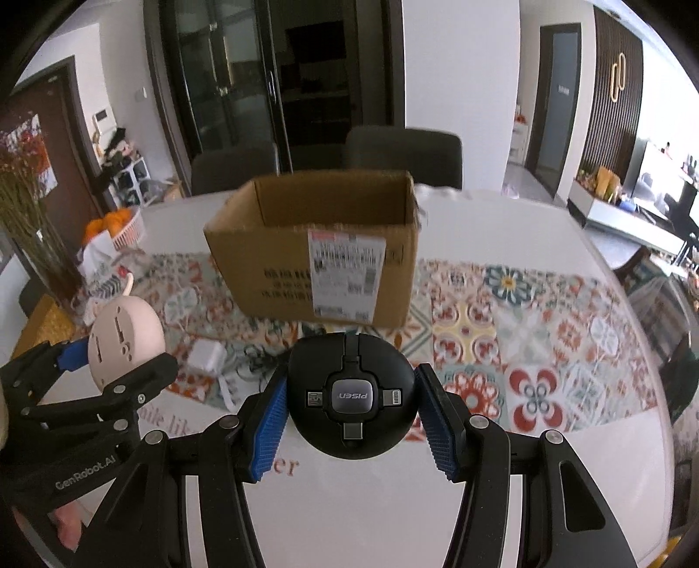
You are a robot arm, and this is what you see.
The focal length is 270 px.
**Question:** please estimate depth for the spot at pixel (350, 464)
[mm]
**Answer:** Approx. 241 mm.

**Question:** Check which of the spot at pixel (423, 202) and the white shipping label at (315, 258) is farther from the camera.
**Answer:** The spot at pixel (423, 202).

**Question:** Give me the depth of the spot at pixel (195, 331). [mm]
**Answer:** Approx. 367 mm.

**Question:** distance camera the white adapter block at (205, 356)
[mm]
**Answer:** Approx. 302 mm.

**Question:** How far is the spot at pixel (535, 240) from me, looking through this camera in mm?
**Answer:** Approx. 472 mm.

